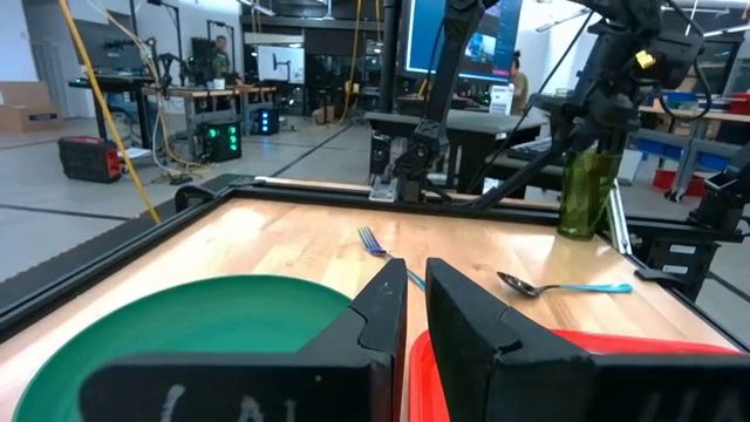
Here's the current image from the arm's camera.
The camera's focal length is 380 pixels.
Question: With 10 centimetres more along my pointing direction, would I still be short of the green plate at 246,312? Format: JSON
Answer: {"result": true}

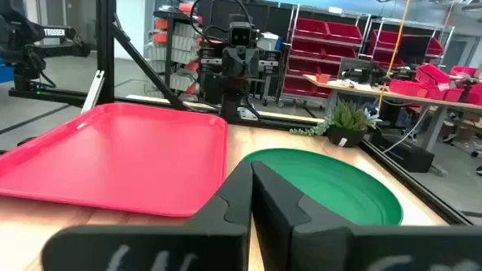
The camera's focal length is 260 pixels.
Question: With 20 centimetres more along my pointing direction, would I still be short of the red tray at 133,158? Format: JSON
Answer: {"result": true}

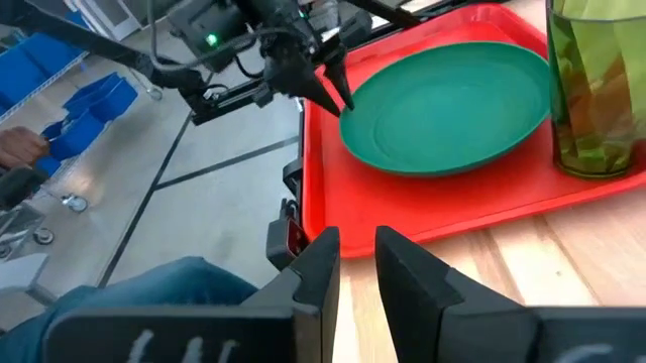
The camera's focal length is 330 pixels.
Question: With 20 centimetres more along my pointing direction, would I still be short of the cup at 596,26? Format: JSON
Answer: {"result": false}

